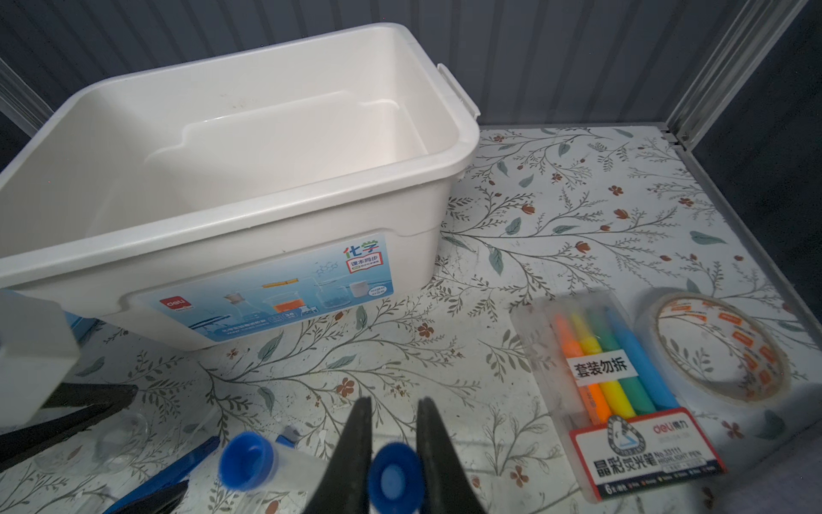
Does the highlighter pack measure wider than 4.6 cm across? (Y/N)
=> Y
the depth at the white bin? Measure in centimetres. Number only.
=> 37.3
If you measured from the camera, would the tape roll or the highlighter pack be closer?
=> highlighter pack
